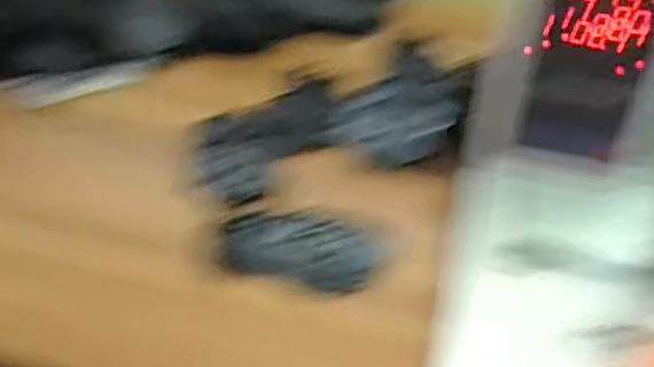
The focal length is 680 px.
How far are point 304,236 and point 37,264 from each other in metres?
0.319

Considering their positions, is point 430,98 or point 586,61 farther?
point 430,98

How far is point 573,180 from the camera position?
460 millimetres

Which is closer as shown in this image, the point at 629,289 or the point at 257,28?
the point at 629,289

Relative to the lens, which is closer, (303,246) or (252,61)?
(303,246)

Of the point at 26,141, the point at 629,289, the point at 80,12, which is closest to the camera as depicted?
the point at 629,289

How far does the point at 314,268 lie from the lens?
1.439ft

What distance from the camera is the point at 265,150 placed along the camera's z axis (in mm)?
529

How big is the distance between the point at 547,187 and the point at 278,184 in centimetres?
19.0

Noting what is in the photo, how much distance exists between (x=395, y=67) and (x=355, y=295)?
29.0 cm

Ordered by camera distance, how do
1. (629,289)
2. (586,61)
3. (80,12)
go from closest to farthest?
(629,289), (586,61), (80,12)

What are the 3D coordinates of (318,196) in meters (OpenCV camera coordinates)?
(-0.006, 0.010, 0.496)

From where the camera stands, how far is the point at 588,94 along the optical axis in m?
0.453

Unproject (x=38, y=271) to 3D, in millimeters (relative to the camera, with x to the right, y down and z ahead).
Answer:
(-269, 82, 635)

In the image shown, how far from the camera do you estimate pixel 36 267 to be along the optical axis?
63.6 centimetres

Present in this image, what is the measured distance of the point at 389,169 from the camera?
53.0 cm

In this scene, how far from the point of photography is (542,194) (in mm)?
453

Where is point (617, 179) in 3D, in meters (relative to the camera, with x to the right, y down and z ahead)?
(0.195, -0.003, 0.456)

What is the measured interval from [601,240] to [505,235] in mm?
59

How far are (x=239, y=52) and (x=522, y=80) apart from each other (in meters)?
0.307

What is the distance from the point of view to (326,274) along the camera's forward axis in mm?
436

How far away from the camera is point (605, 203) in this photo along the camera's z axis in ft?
1.462

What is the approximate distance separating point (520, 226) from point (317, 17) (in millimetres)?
384
